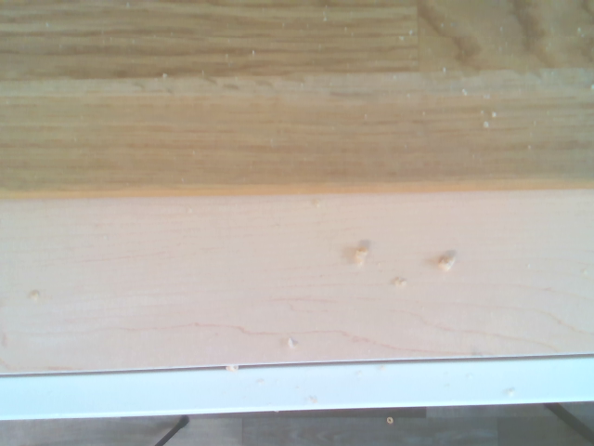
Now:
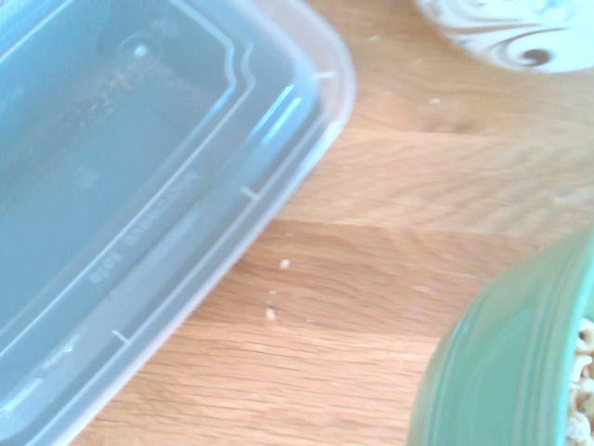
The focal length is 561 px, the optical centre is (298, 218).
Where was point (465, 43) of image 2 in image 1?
out of view
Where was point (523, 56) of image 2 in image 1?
out of view
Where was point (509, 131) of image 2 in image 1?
out of view
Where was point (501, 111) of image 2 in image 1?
out of view
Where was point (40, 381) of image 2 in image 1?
out of view
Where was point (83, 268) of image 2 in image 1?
out of view
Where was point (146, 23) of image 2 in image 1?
out of view
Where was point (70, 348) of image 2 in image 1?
out of view
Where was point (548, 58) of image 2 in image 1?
out of view
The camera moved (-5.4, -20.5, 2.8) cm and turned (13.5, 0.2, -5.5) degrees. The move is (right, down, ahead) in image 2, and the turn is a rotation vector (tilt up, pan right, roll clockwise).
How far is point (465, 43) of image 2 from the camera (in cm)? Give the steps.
Match in image 1: out of view, so can't triangulate
Depth ≈ 24.4 cm
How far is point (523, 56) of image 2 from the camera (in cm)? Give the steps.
Match in image 1: out of view, so can't triangulate
Depth ≈ 23.4 cm
